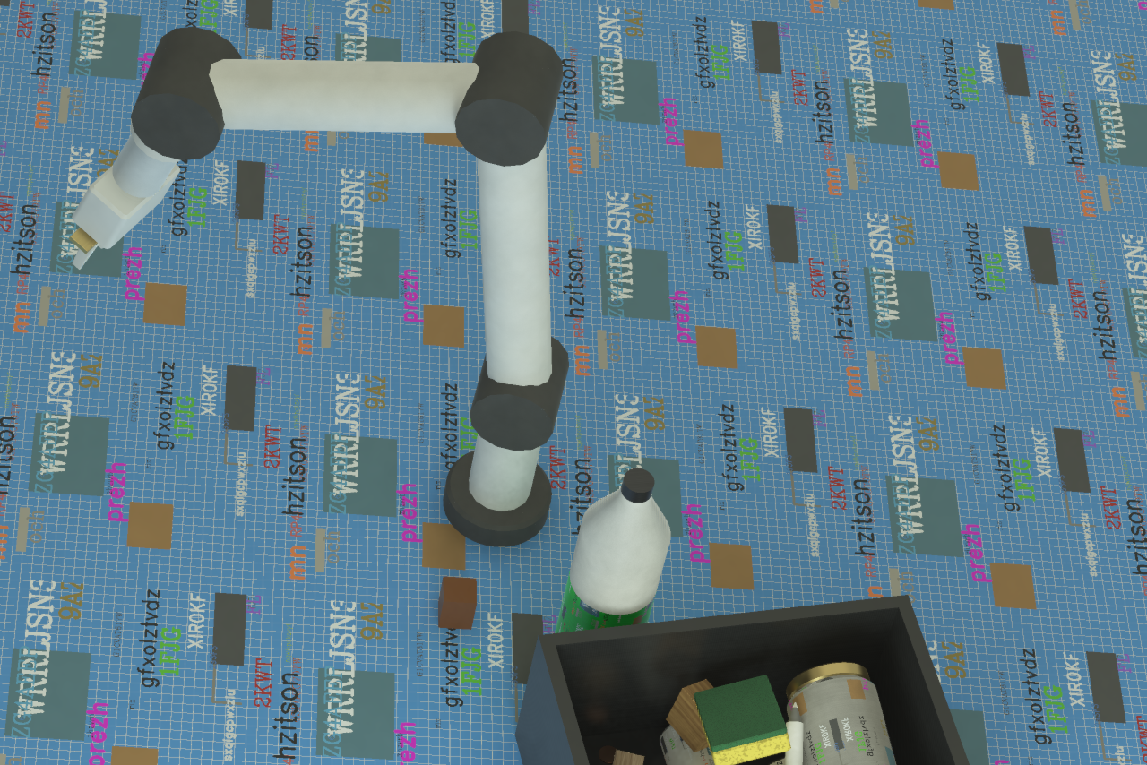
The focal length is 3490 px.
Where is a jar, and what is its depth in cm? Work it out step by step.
Pixel: (840, 716)
Edges: (803, 729), (880, 708)
Size in the image = √((880 - 803)² + (729 - 708)²) = 80 px
True size ≈ 7.8 cm
Distance = focal length × true size / size in the image = 3490 × 7.8 / 80 = 340.3 cm
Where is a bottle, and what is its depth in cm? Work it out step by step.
Pixel: (616, 559)
Edges: (576, 545), (662, 566)
Size in the image = √((662 - 576)² + (566 - 545)²) = 89 px
True size ≈ 8.6 cm
Distance = focal length × true size / size in the image = 3490 × 8.6 / 89 = 337.2 cm
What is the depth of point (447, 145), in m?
4.01
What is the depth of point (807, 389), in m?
3.85
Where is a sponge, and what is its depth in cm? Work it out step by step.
Pixel: (742, 721)
Edges: (703, 731), (780, 711)
Size in the image = √((780 - 703)² + (731 - 711)²) = 80 px
True size ≈ 7.5 cm
Distance = focal length × true size / size in the image = 3490 × 7.5 / 80 = 327.2 cm
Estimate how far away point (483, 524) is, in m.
3.62
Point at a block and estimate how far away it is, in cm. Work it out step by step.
Pixel: (457, 603)
Edges: (455, 628), (458, 577)
Size in the image = √((458 - 455)² + (628 - 577)²) = 51 px
True size ≈ 5.4 cm
Distance = focal length × true size / size in the image = 3490 × 5.4 / 51 = 369.5 cm
